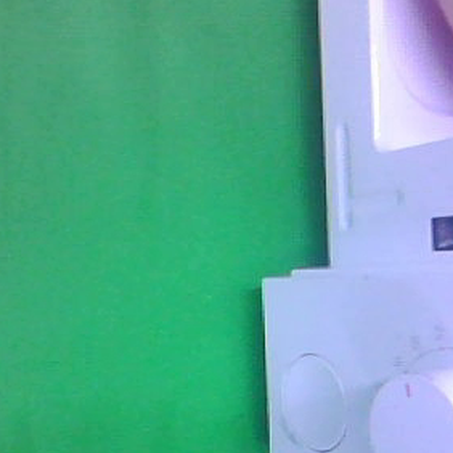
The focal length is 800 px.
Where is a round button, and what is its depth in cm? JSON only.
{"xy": [314, 402], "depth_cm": 26.9}
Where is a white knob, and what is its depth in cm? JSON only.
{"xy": [440, 436], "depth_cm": 21.2}
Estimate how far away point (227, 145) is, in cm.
28.6
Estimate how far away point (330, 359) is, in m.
0.260
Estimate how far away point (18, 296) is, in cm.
25.2
